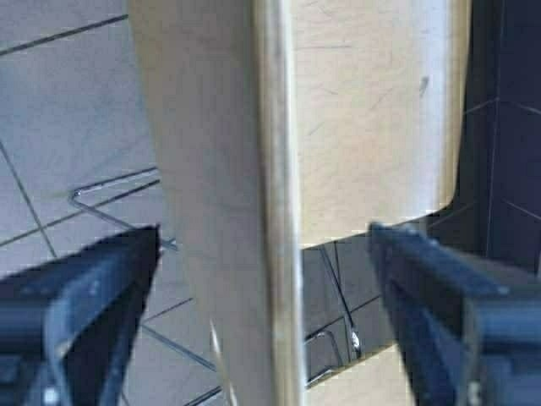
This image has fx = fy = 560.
[request] Say the depth of the spot at pixel (353,384). A rough figure will do.
[reply] Close to 840 mm.
